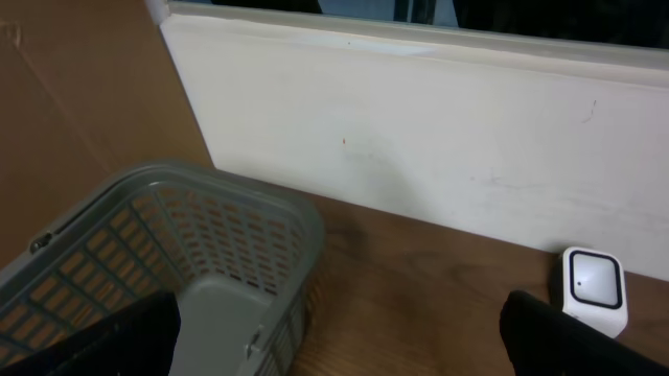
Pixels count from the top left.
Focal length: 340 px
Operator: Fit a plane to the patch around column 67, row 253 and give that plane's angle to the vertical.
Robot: about 1°
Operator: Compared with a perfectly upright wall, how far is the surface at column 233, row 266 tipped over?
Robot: about 3°
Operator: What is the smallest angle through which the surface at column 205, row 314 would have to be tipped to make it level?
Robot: about 3°
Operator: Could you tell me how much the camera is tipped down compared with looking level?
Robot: about 46°
